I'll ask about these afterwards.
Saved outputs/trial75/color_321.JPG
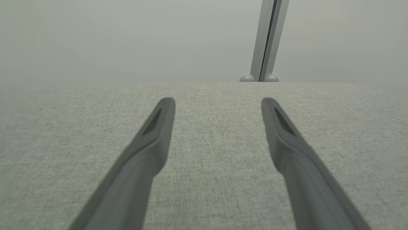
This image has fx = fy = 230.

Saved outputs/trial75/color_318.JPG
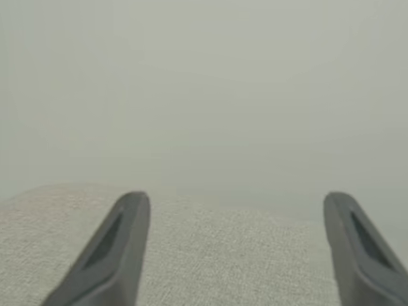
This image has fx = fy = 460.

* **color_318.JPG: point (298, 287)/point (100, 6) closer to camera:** point (298, 287)
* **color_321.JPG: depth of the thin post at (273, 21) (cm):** 53
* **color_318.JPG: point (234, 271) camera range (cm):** 35
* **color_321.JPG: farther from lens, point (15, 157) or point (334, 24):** point (334, 24)
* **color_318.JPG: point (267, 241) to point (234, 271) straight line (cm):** 6
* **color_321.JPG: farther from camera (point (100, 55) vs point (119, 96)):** point (100, 55)
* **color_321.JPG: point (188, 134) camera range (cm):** 19
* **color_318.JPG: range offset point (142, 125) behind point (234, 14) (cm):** 12
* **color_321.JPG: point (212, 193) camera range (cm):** 14
